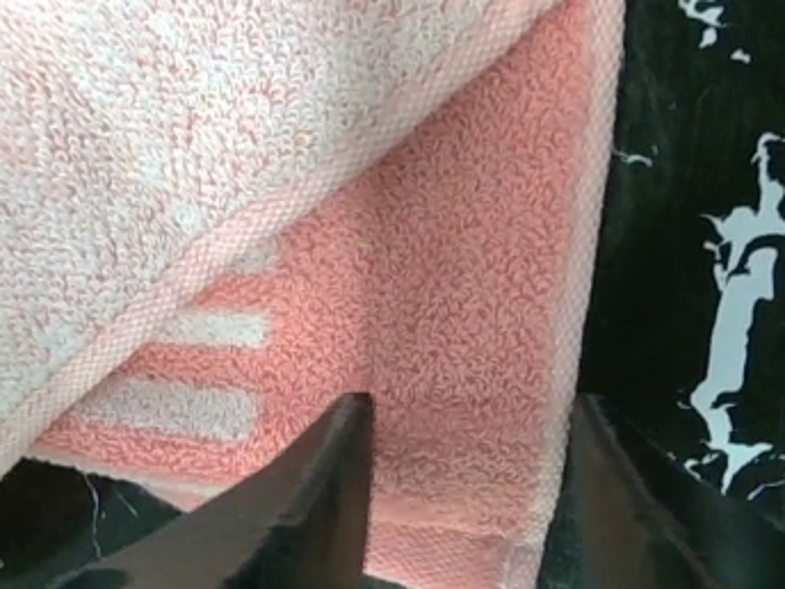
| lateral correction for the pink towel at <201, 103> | left |
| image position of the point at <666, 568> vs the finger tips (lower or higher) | lower |
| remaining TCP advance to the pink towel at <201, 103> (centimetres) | 2.8 |
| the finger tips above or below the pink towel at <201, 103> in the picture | below |
